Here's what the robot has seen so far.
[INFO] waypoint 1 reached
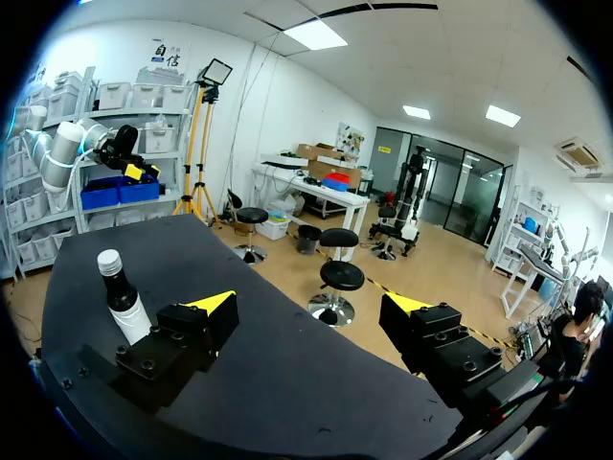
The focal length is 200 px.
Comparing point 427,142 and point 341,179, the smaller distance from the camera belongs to point 341,179.
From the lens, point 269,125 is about 2.57 meters away.
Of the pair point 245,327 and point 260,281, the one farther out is point 260,281.
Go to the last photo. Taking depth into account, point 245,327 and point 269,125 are 2.79 meters apart.
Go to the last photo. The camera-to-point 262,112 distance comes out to 2.39 meters.
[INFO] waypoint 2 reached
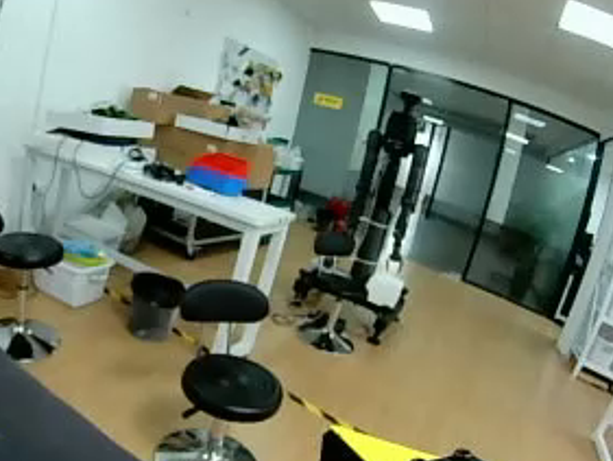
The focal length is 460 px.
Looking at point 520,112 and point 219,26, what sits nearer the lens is point 219,26.
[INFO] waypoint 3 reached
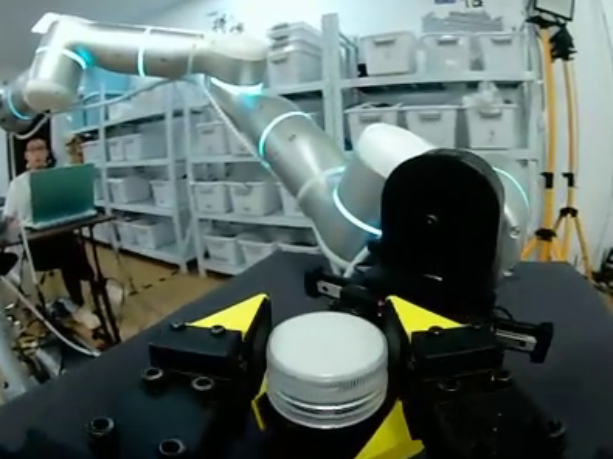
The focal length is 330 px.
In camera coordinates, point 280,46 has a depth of 1.76 meters.
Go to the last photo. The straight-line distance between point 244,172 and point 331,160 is 2.13 meters.
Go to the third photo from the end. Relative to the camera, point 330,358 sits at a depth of 0.32 meters.
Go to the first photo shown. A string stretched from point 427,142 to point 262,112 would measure 3.90 meters.
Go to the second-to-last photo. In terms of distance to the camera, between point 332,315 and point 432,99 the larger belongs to point 432,99.
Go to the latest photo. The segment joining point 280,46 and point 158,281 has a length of 1.84 meters.
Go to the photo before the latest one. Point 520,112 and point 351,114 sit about 1.96 meters from each other.
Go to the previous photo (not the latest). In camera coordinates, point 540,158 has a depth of 4.51 meters.
